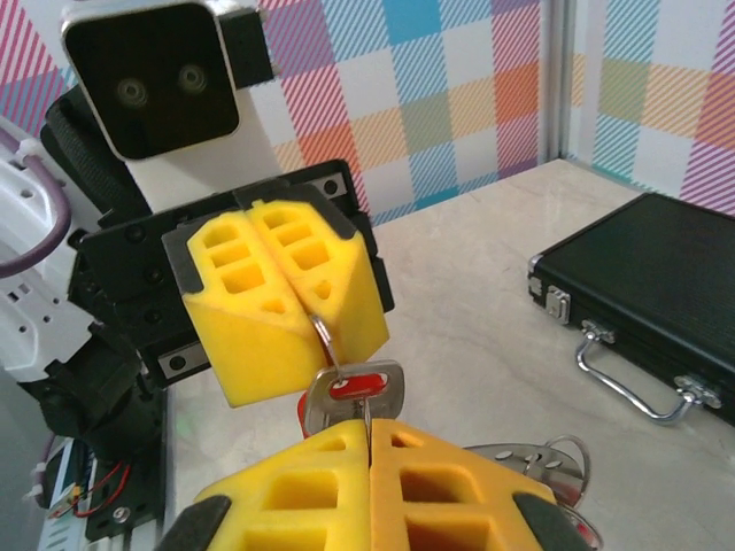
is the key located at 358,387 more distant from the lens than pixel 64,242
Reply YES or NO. NO
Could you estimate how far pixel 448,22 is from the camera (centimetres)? 68.6 centimetres
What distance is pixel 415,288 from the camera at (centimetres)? 60.2 centimetres
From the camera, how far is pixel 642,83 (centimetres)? 64.9 centimetres
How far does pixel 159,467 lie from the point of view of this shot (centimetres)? 44.5 centimetres
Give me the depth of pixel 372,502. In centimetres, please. 6.3 centimetres
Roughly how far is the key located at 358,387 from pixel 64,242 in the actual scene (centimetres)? 25.1 centimetres
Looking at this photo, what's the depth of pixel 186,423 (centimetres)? 49.7 centimetres
